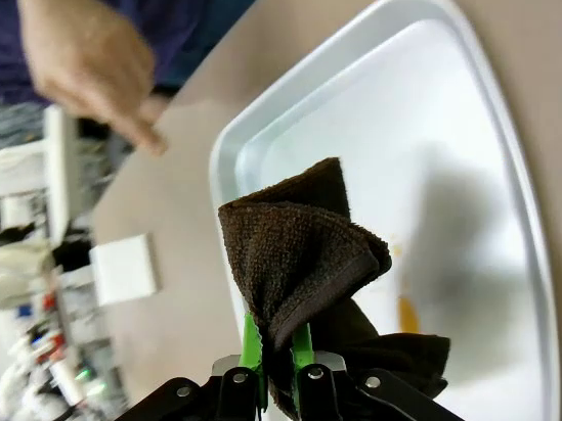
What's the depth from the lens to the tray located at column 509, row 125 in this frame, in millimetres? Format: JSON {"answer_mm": 169}
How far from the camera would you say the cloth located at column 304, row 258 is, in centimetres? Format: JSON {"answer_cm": 11.4}
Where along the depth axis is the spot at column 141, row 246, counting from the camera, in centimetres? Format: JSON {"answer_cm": 62.8}
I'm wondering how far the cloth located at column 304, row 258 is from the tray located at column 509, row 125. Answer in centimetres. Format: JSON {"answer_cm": 14.1}
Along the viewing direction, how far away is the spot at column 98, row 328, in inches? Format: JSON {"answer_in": 103.8}
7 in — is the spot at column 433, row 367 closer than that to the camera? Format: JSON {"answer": true}
